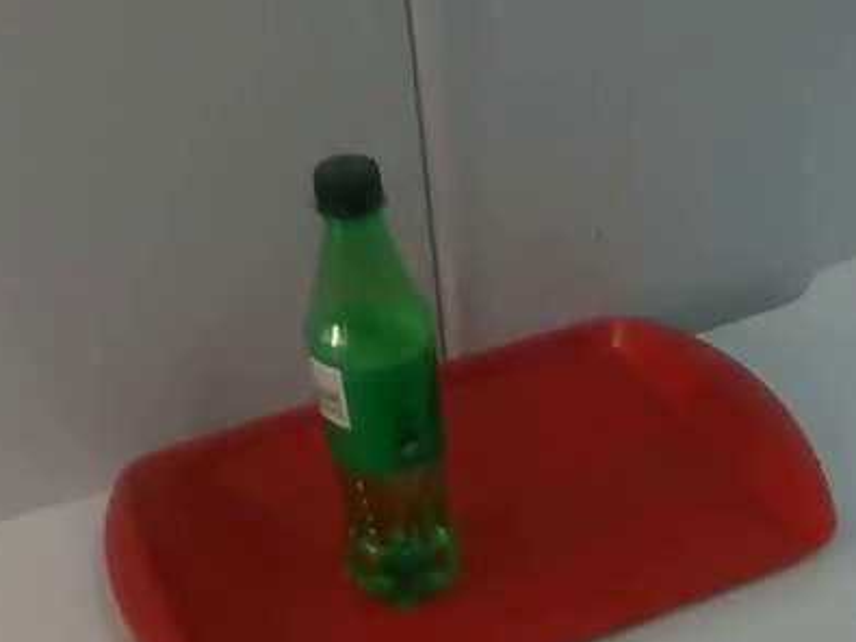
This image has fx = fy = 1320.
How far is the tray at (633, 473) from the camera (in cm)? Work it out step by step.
Actual span ≈ 38.6 cm
Edge pixels: (135, 637), (780, 402)
Span in the image = √((780 − 135)² + (637 − 402)²) = 686 px
Depth = focal length × actual span ÷ span in the image = 1320 × 38.6 ÷ 686 = 74.3 cm
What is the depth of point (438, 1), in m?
0.704
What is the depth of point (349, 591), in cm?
70.8
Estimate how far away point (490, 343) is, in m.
0.858
